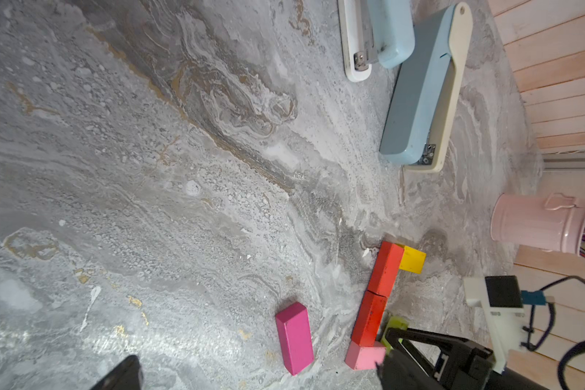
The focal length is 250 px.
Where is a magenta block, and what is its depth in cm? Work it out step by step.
Pixel: (291, 319)
Edge pixels: (289, 306), (301, 370)
Apparent size = sqrt((301 - 289)^2 + (370 - 306)^2) = 65 px
Actual size: about 6.2 cm
Distance from the camera = focal length * actual size / apparent size = 250 * 6.2 / 65 = 23.8 cm
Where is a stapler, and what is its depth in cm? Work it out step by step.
Pixel: (427, 87)
Edge pixels: (397, 77), (459, 90)
Apparent size = sqrt((459 - 397)^2 + (90 - 77)^2) = 63 px
Actual size: about 6.3 cm
Distance from the camera = focal length * actual size / apparent size = 250 * 6.3 / 63 = 25.0 cm
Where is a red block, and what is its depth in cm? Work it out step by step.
Pixel: (386, 269)
Edge pixels: (378, 294), (394, 244)
Apparent size = sqrt((394 - 378)^2 + (294 - 244)^2) = 52 px
Actual size: about 5.8 cm
Distance from the camera = focal length * actual size / apparent size = 250 * 5.8 / 52 = 27.9 cm
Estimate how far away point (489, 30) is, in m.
0.348
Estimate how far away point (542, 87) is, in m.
0.438
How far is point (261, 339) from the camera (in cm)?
22.5
